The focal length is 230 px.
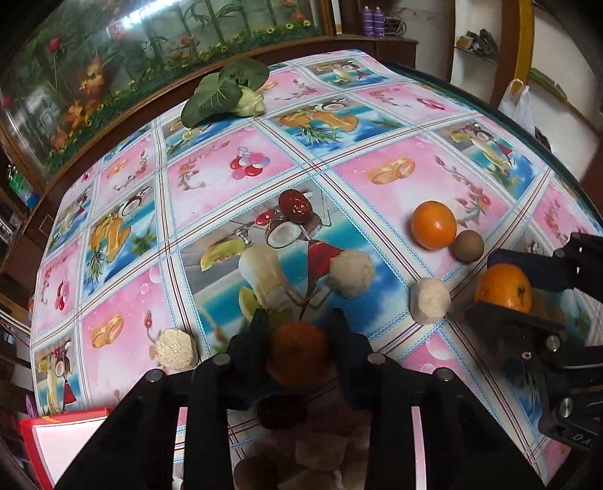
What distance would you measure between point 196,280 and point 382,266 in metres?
0.129

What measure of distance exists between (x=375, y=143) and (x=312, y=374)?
0.215 meters

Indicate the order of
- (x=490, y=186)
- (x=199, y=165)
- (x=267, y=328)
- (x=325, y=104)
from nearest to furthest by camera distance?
(x=267, y=328) → (x=490, y=186) → (x=199, y=165) → (x=325, y=104)

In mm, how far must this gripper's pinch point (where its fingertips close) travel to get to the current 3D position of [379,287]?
52

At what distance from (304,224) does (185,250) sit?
0.097 m

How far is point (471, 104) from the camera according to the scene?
260 mm

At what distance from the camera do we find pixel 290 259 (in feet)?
0.507

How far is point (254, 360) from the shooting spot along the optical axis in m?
0.082

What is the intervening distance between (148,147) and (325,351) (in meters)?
0.398

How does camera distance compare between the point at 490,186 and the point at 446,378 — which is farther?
the point at 490,186

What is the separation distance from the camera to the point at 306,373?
0.307 feet

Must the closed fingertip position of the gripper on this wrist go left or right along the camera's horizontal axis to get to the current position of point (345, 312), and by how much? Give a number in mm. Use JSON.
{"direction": "right", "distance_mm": 27}

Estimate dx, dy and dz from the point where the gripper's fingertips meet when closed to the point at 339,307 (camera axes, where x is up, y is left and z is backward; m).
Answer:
(0.004, -0.024, -0.003)

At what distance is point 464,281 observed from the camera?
126mm

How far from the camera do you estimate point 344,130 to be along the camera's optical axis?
227mm

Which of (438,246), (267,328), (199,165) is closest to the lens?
(267,328)

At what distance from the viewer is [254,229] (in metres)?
0.171

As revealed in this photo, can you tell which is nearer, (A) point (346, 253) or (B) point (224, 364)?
(B) point (224, 364)

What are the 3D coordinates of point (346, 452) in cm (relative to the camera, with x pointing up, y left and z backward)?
(-10.5, -2.5, -8.9)

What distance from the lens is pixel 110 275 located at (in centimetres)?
17.5

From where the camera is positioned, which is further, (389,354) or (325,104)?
(325,104)

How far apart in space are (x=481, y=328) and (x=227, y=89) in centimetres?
35.4

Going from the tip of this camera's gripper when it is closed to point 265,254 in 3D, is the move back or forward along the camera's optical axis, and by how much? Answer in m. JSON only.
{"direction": "forward", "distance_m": 0.029}

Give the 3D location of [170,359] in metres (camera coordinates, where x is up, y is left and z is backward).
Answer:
(-0.063, 0.078, -0.115)

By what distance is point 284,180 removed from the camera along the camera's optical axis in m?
0.195

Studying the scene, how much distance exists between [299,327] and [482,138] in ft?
1.046

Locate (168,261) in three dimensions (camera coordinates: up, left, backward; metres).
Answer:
(-0.005, 0.108, -0.171)
